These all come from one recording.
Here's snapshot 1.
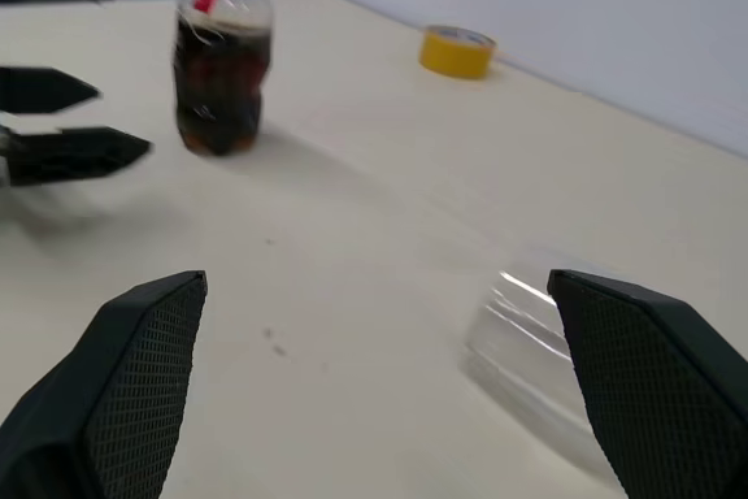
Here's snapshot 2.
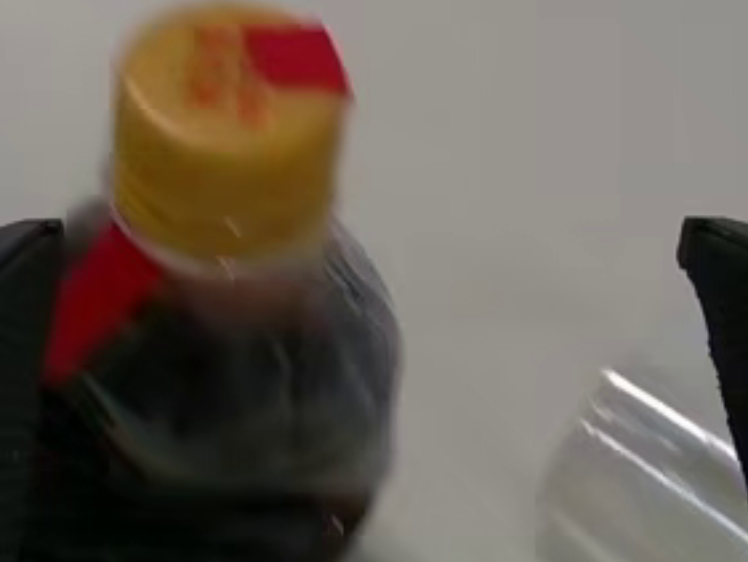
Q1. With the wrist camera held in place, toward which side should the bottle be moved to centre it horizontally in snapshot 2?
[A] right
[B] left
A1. A

